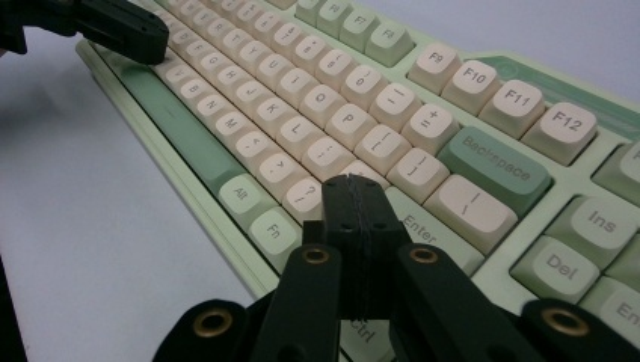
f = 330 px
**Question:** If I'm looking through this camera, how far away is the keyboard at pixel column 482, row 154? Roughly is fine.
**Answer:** 12 cm

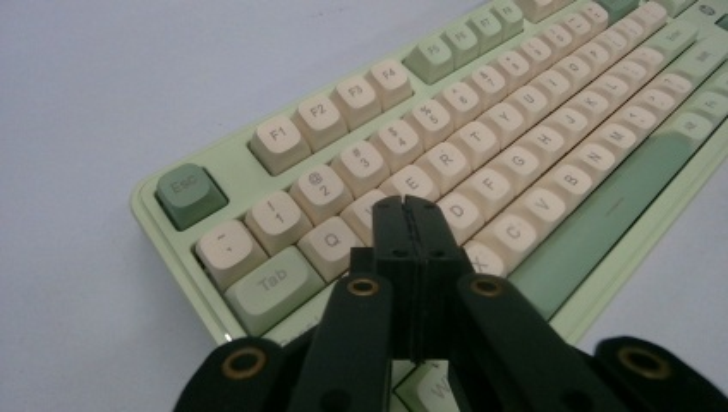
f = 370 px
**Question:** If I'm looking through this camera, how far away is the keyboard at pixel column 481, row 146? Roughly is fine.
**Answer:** 15 cm

